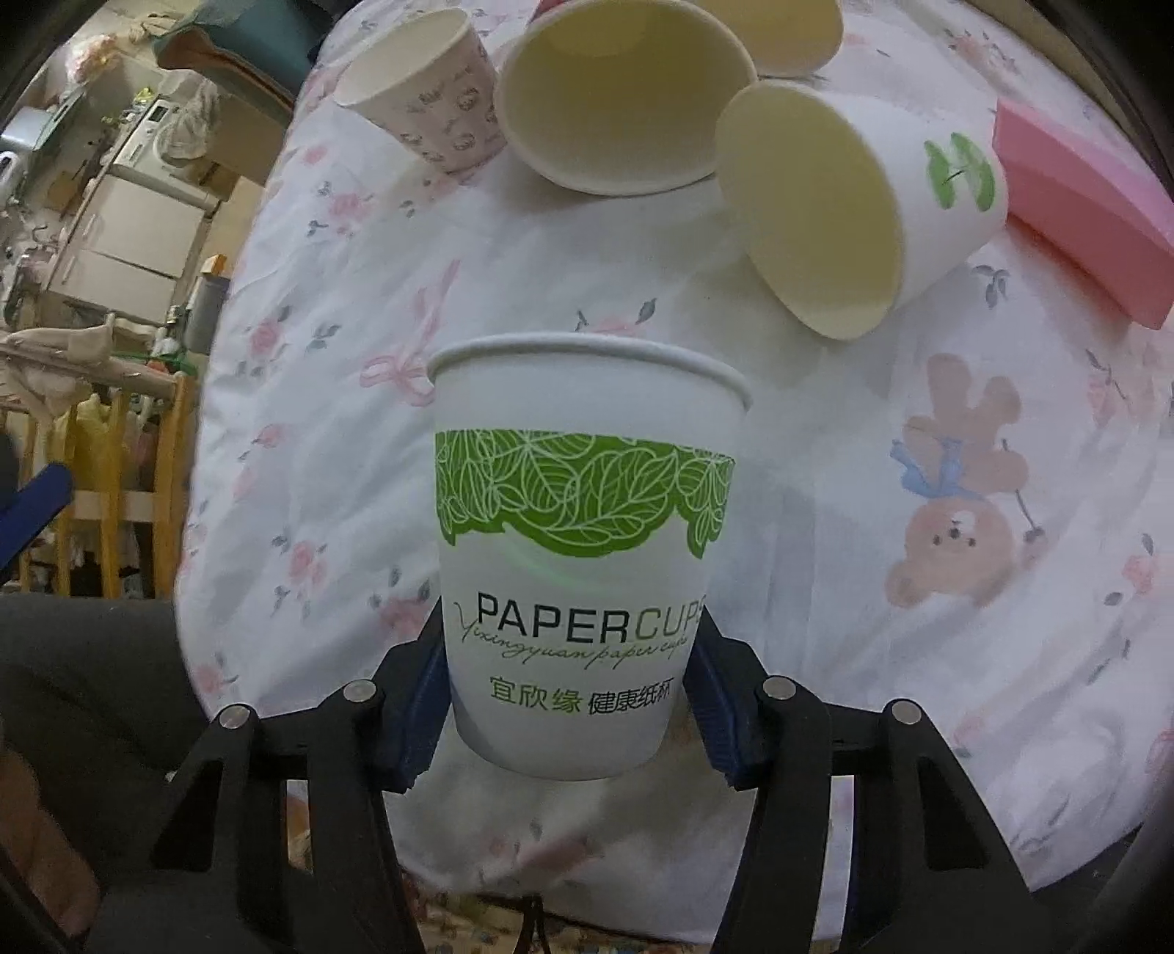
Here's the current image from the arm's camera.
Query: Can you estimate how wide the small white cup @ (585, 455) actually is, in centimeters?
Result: roughly 5.1 centimeters
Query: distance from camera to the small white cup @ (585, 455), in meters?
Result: Roughly 0.069 meters.
